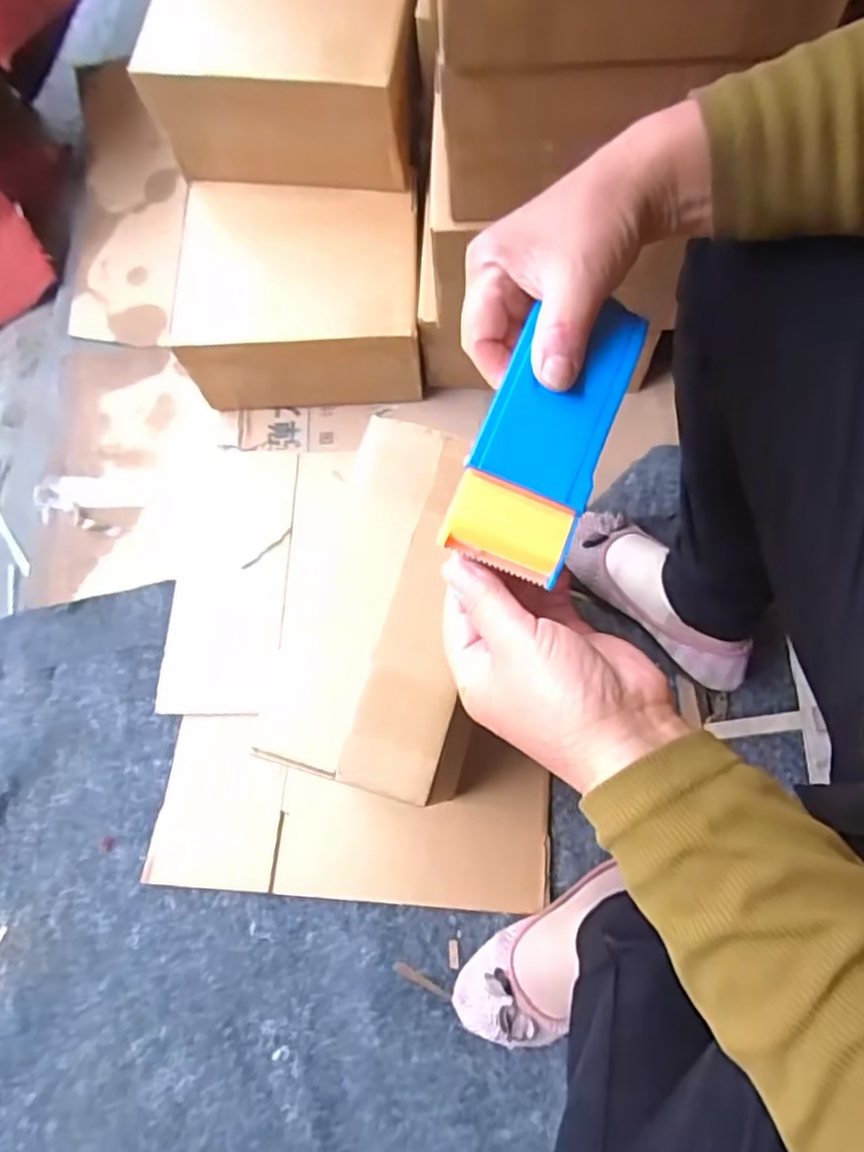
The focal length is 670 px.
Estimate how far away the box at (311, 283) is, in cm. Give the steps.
Endpoints: (173, 296), (416, 296)
Actual size ≈ 29.5 cm
Apparent size = 416 − 173 = 243 px
Distance from the camera = focal length × actual size ÷ apparent size = 670 × 29.5 ÷ 243 = 81.3 cm
